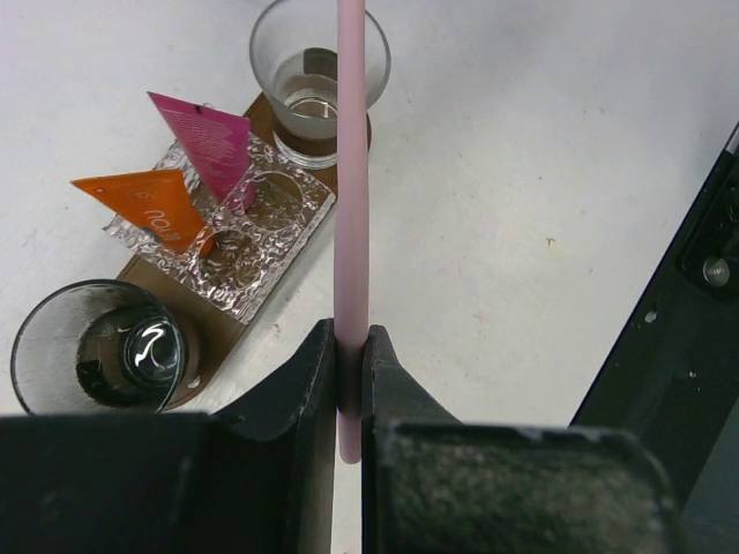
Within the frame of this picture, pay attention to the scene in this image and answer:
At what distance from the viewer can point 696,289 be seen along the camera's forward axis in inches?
17.53

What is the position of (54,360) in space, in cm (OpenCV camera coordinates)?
(-17.2, 4.3, 24.8)

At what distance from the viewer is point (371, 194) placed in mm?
402

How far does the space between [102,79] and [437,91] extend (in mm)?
291

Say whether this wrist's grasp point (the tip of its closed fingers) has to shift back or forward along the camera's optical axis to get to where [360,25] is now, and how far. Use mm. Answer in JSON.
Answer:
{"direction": "back", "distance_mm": 28}

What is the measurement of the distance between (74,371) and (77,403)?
0.074ft

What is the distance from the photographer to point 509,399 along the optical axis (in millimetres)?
404

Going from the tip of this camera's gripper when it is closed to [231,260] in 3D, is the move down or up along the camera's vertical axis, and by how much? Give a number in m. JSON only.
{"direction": "up", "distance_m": 0.030}

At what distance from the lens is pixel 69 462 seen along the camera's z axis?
31mm

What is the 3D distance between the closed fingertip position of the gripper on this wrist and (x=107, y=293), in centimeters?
16.6

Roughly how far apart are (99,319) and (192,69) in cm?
23.7

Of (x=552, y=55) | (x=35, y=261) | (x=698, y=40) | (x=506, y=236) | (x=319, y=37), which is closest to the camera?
(x=319, y=37)

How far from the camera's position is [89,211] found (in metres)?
0.362

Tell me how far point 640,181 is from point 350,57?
43.3 centimetres

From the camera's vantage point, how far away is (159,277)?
0.339m

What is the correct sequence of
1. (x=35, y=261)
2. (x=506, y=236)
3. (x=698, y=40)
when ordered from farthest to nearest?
(x=698, y=40), (x=506, y=236), (x=35, y=261)

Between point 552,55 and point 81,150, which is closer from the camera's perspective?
point 81,150

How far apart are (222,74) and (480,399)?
0.363 metres

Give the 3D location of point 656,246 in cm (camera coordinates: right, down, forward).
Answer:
(28.6, -3.5, 44.4)

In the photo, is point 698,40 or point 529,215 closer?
point 529,215

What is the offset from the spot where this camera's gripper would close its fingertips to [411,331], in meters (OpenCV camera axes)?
(0.044, 0.026, 0.246)

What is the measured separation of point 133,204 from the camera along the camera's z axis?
0.226m

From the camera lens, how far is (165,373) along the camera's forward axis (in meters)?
0.297

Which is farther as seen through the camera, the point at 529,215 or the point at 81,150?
the point at 529,215

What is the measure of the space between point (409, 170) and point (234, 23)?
20.1 cm

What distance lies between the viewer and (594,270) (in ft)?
1.413

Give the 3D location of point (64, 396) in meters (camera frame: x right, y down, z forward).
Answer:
(-0.165, 0.062, 0.244)
